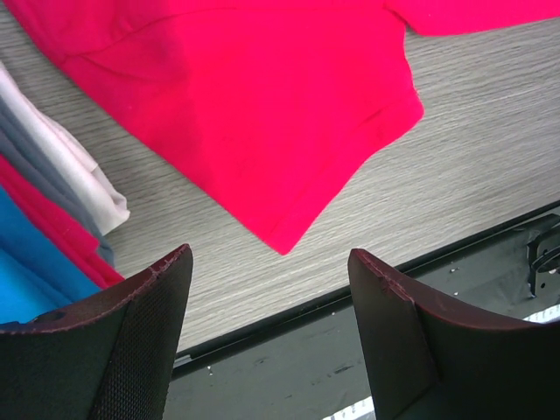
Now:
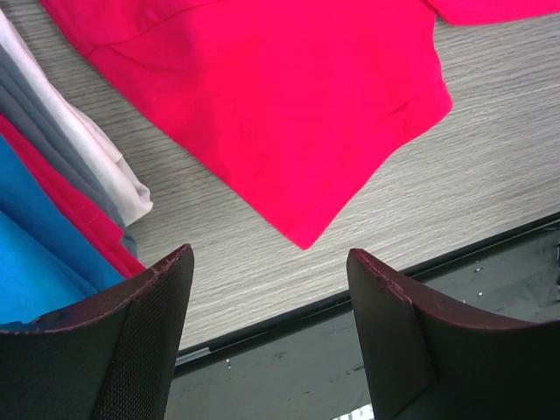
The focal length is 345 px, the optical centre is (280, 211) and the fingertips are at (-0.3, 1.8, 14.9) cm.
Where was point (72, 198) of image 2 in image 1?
[44, 209]
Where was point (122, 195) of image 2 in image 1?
[97, 204]
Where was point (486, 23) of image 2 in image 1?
[453, 33]
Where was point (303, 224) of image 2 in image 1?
[282, 229]
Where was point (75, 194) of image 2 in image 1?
[48, 205]
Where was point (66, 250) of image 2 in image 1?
[39, 262]
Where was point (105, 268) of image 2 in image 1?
[80, 279]
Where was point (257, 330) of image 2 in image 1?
[238, 336]
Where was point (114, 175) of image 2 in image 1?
[89, 184]
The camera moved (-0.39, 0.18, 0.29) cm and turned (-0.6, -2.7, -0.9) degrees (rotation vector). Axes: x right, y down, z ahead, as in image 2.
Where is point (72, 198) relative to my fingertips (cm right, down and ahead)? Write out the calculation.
In image 1: (44, 209)
Lens distortion: small
Corrected for the turn = (44, 209) rotated by (0.6, 2.7, 0.9) degrees = (67, 202)
Shift in x = 67 − 72 = -5 px, too small to triangulate
Estimated depth ≈ 14.5 cm
Right of the camera ≈ -8.9 cm
Down from the camera ≈ -0.6 cm
From the fingertips = (right, down, depth) − fingertips = (-8.9, -0.6, 14.5) − (-0.3, 1.8, 14.9) = (-8.6, -2.4, -0.4) cm
Would the fingertips close on that exact spot? no
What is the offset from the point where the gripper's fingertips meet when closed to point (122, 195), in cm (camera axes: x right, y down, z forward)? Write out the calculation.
In image 1: (97, 204)
Lens distortion: small
Corrected for the turn = (97, 204) rotated by (0.6, 2.7, 0.9) degrees = (117, 198)
Shift in x = 117 − 122 = -5 px, too small to triangulate
Estimated depth ≈ 18.9 cm
Right of the camera = (x − centre x) × depth / focal length = (122 − 280) × 18.9 / 345 = -8.7 cm
Down from the camera = (y − centre y) × depth / focal length = (195 − 211) × 18.9 / 345 = -0.9 cm
From the fingertips = (right, down, depth) − fingertips = (-8.7, -0.9, 18.9) − (-0.3, 1.8, 14.9) = (-8.4, -2.7, 4.0) cm
Would the fingertips close on that exact spot? no
